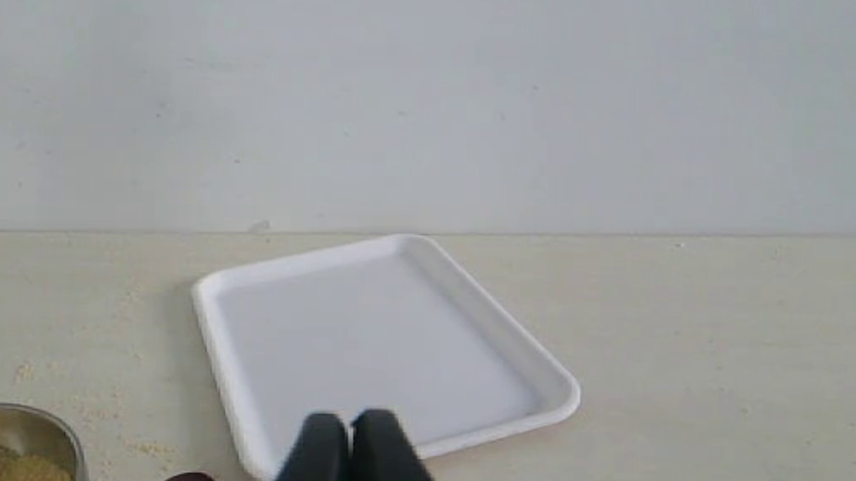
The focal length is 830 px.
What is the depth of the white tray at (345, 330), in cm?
53.2
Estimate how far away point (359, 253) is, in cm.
66.5
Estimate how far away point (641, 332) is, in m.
0.55
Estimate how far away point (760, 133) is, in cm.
61.9
